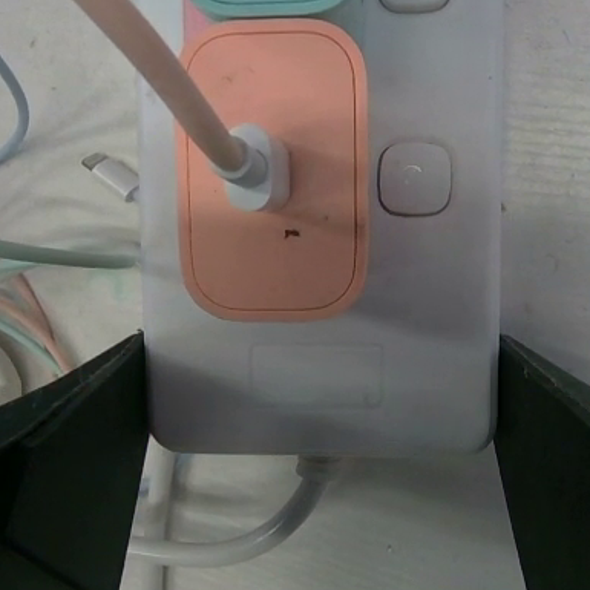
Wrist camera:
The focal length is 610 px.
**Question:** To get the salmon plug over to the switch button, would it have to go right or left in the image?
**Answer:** right

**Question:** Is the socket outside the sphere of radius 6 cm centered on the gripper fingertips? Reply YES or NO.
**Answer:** NO

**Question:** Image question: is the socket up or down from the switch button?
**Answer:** down

